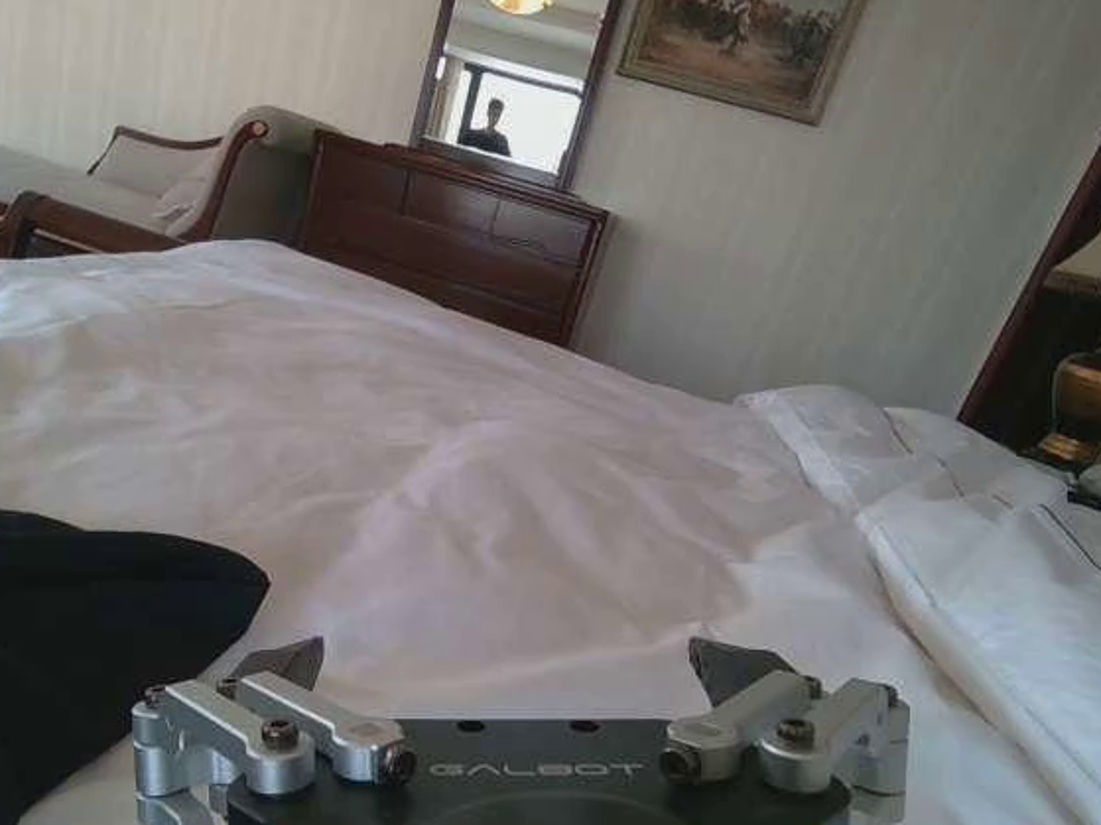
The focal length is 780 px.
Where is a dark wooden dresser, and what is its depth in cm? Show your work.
Position in the image: (501, 249)
Endpoints: (309, 193), (590, 277)
Span in pixels = sqrt((590 - 309)^2 + (277 - 193)^2) = 293 px
True span: about 113.4 cm
Distance from the camera = focal length * true span / span in pixels = 780 * 113.4 / 293 = 301.9 cm
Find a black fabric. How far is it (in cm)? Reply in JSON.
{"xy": [10, 633], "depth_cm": 36.1}
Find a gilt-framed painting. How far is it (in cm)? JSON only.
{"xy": [767, 56], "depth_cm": 287.3}
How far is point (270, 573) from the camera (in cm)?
46.7
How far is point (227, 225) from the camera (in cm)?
293.7
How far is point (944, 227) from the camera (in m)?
2.897
